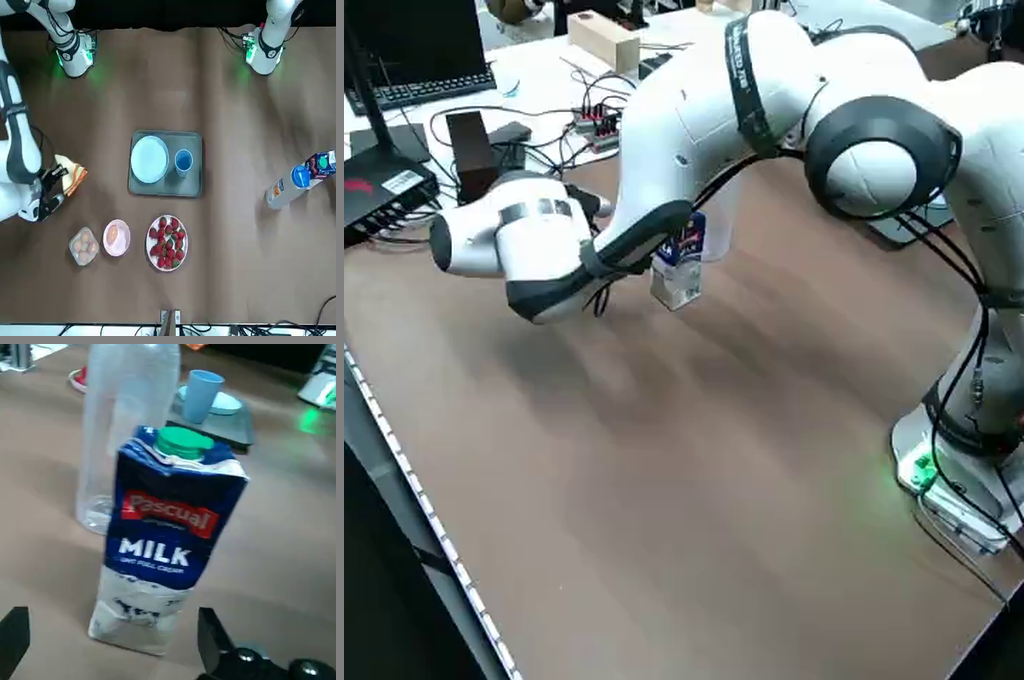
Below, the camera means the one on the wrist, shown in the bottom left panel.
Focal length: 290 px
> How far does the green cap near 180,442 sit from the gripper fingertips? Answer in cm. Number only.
10.7
